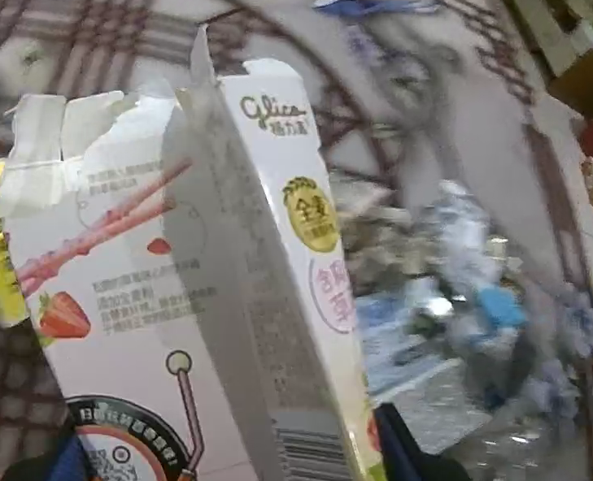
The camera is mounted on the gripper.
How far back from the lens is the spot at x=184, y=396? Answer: Relative to the camera, the spot at x=184, y=396 sits at a depth of 99 millimeters.
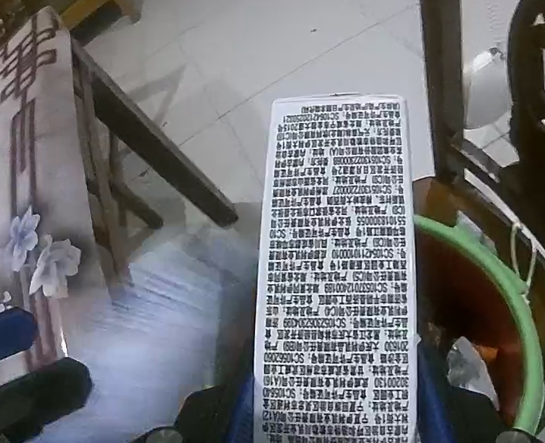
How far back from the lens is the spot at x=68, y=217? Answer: Relative to the camera, the spot at x=68, y=217 sits at a depth of 402 millimeters.
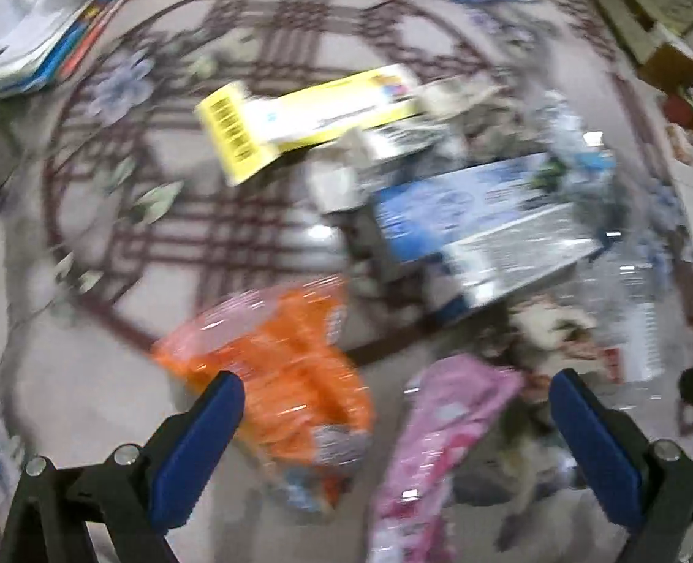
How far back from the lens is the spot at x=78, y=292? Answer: Relative to the camera, the spot at x=78, y=292 sits at a depth of 214 millimeters.
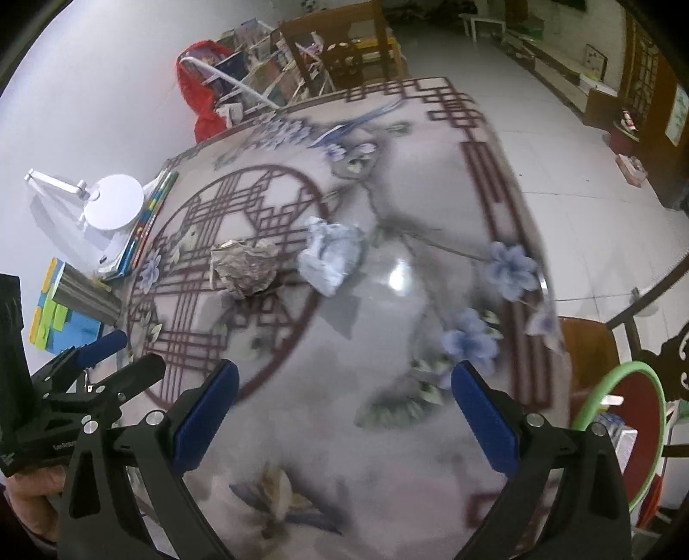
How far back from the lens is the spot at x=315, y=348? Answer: Relative to the camera, the spot at x=315, y=348 sits at a depth of 256 millimeters.
